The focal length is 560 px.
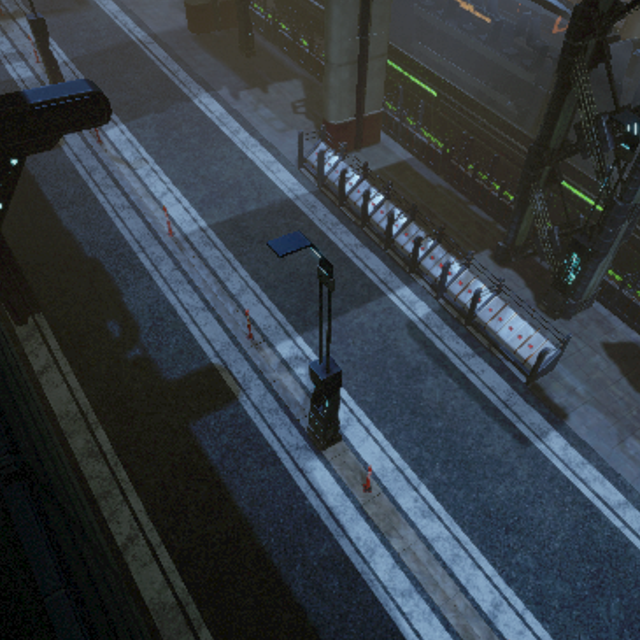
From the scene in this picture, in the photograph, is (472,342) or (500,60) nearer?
(472,342)

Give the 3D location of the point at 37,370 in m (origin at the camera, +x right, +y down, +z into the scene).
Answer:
(-6.47, 1.28, 13.63)

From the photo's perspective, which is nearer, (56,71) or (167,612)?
(167,612)

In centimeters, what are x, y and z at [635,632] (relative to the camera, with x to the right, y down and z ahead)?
(591, 585, 936)

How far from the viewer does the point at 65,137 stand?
67.4ft

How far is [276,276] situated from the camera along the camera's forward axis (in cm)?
1602

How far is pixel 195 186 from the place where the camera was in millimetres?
18836

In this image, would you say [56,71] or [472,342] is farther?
[56,71]

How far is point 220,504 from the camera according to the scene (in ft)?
36.9

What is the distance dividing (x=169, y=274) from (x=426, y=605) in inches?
425

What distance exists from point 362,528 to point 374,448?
1.91m

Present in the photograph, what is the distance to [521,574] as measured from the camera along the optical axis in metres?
10.2

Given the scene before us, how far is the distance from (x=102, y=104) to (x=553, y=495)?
12.5 meters

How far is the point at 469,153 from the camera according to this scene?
759 inches

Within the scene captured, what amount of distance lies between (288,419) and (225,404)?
150 cm

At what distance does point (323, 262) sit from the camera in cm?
877

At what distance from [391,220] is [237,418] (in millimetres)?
7189

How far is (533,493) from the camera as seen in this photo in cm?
1136

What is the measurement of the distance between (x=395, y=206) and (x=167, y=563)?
1161 cm

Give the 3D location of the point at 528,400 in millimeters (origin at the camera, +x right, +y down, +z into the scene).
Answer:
(5096, 2000, 13098)

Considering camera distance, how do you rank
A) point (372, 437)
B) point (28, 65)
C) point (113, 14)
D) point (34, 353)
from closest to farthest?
point (372, 437), point (34, 353), point (28, 65), point (113, 14)

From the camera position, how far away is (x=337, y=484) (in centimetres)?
1157

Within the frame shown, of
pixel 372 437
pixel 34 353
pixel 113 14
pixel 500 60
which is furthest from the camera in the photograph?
pixel 113 14
